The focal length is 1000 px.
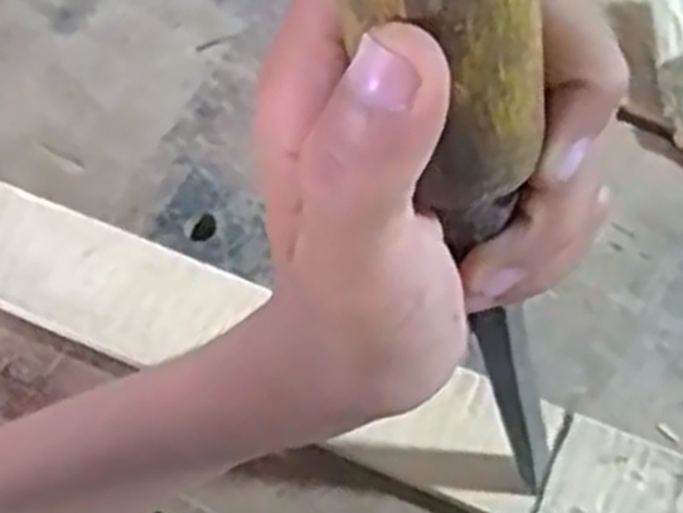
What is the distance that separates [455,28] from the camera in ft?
0.479

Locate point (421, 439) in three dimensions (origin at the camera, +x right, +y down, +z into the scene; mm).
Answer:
(25, 57, 315)

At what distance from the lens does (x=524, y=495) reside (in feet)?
1.011

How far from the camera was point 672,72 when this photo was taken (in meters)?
0.374

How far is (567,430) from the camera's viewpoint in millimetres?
315

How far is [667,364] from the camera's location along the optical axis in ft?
1.110

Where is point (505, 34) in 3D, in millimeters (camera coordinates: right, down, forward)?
(24, -32, 151)

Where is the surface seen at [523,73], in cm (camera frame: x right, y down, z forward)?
(2.8, -2.8, 16.0)

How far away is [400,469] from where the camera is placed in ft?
1.022

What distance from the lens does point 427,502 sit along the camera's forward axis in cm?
31.2

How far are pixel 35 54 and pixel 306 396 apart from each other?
23.2cm

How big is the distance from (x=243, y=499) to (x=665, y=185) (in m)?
0.184

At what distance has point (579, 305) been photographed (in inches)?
13.61

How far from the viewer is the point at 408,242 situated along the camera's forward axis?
167 mm

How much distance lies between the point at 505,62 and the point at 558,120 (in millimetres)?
29

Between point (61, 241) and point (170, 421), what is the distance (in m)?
0.127

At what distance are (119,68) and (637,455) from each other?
22.9cm
